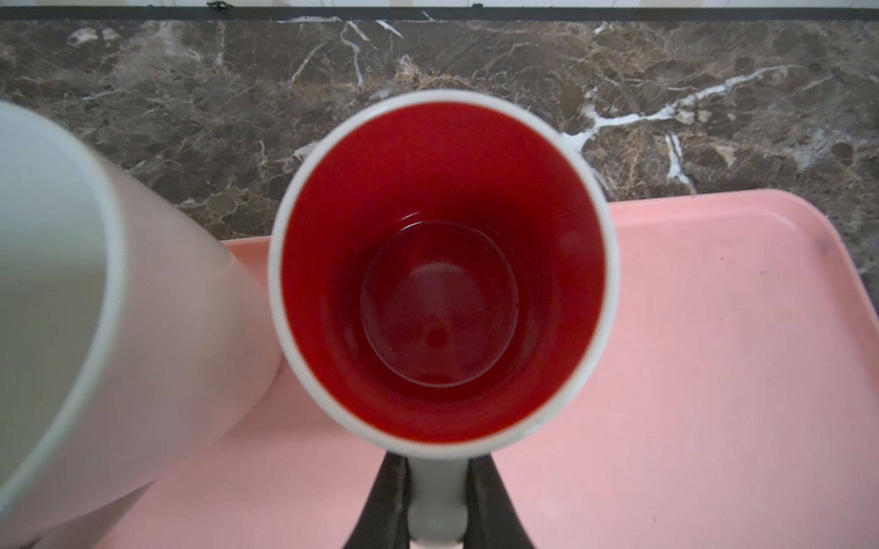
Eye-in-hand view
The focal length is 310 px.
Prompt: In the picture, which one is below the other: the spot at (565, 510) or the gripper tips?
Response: In the picture, the spot at (565, 510) is below the gripper tips.

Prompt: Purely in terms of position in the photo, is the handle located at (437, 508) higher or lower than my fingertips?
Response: In the photo, the handle located at (437, 508) appears lower than the fingertips.

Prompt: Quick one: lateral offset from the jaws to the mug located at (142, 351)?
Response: The lateral offset of the mug located at (142, 351) from the gripper fingertips is 5.3 cm to the left.

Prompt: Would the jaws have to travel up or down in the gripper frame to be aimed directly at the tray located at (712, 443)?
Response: In the gripper's frame, pointing straight at the tray located at (712, 443) requires the gripper to move down.

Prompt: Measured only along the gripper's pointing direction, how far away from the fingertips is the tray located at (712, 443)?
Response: The along-axis distance from the fingertips to the tray located at (712, 443) works out to 3.7 cm.

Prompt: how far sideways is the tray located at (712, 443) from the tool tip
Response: In the left-right direction, the tray located at (712, 443) is displaced from the claw by 13.7 cm to the right.

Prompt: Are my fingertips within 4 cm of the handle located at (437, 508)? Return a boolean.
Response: true

